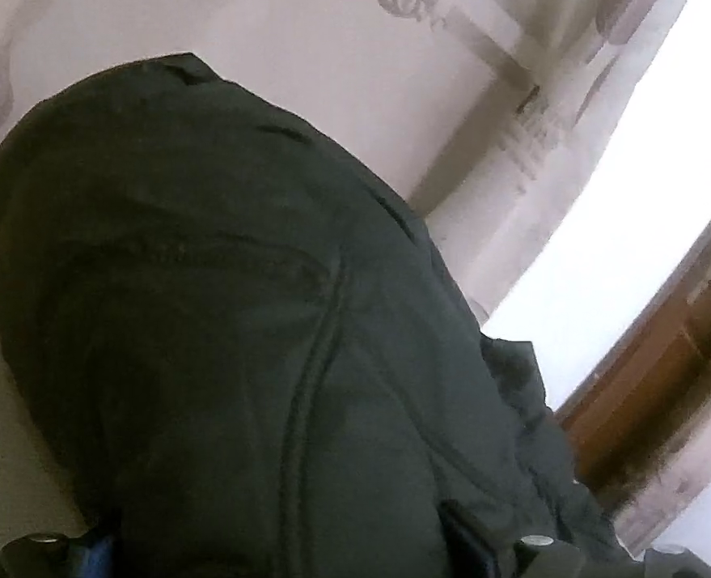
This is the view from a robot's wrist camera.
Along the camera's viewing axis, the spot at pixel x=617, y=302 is 960 millimeters out.
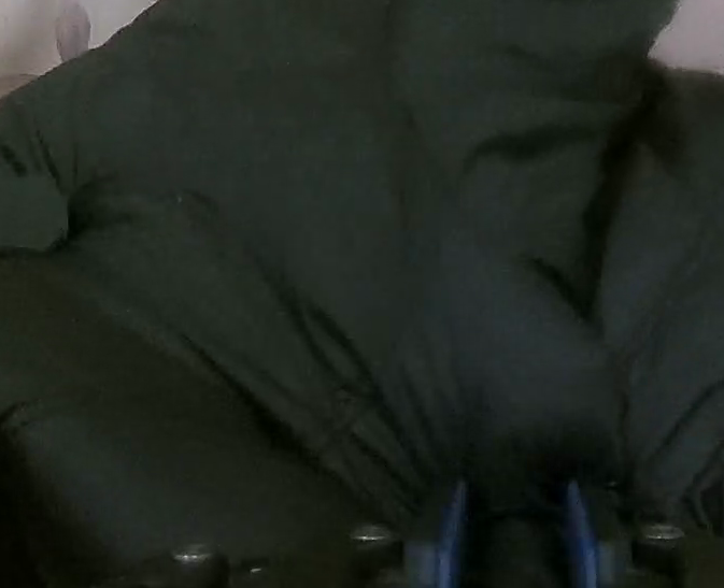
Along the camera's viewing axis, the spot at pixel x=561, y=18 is 207 millimeters out.
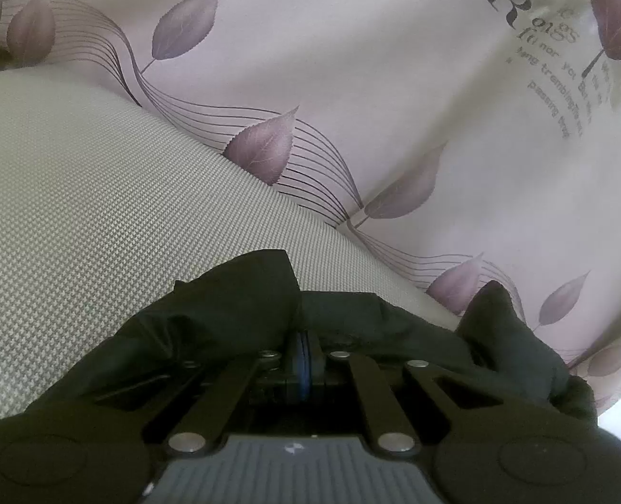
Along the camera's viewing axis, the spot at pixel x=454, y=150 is 265 millimeters out.
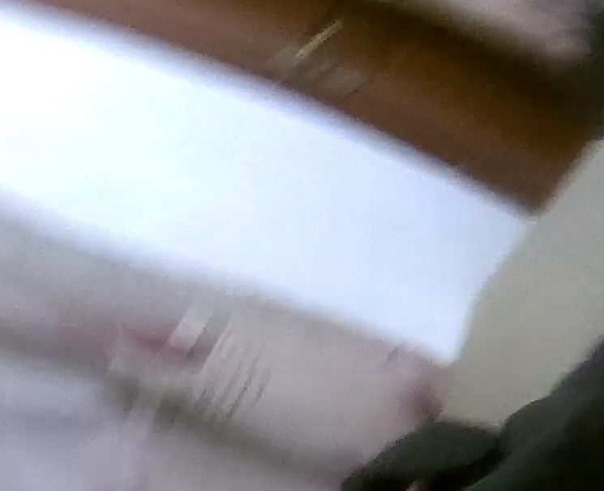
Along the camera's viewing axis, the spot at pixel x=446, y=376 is 863 millimeters out.
